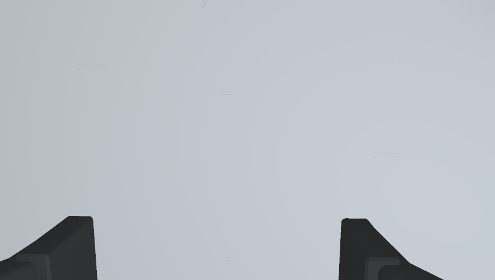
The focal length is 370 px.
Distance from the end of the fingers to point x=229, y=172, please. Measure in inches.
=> 3.6
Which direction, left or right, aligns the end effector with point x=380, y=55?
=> right
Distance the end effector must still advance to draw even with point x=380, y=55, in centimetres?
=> 9.2
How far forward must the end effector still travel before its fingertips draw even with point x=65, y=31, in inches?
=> 3.6
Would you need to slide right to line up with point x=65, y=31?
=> no
